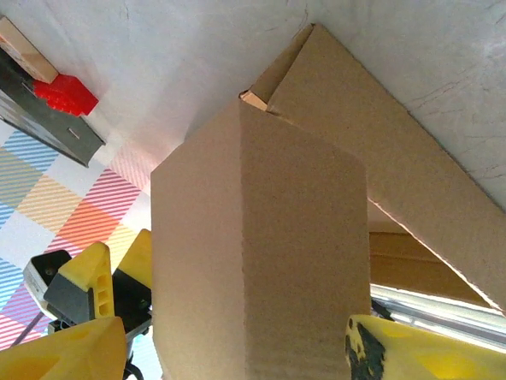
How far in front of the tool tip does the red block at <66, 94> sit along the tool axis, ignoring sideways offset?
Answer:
The red block at <66, 94>: 10in.
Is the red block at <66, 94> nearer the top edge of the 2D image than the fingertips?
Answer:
Yes.
